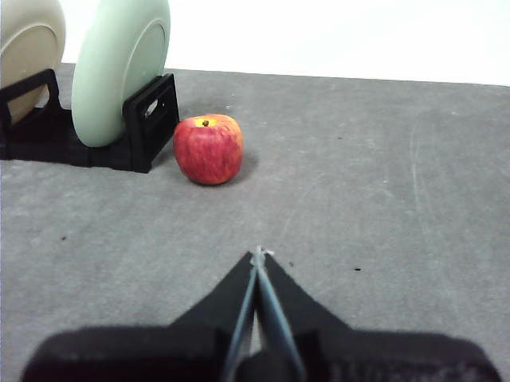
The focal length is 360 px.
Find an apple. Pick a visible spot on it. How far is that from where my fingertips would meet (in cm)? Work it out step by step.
Where the fingertips would meet: pixel (261, 259), depth ≈ 13.4 cm
Apple: pixel (209, 148), depth ≈ 34.5 cm
Ahead = object depth - fingertip depth = 34.5 - 13.4 = 21.1 cm
Right of the fingertips ≈ -5.0 cm
Down from the fingertips ≈ -6.6 cm
Total distance = √(ahead² + right² + down²) = √(21.1² + (-5.0)² + (-6.6)²) = 22.7 cm
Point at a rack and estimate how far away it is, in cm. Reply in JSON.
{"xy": [147, 122], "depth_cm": 39.7}
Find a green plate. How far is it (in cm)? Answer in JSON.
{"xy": [120, 67], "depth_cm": 33.2}
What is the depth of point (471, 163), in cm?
42.6
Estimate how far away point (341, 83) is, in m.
0.67
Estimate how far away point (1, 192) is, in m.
0.36
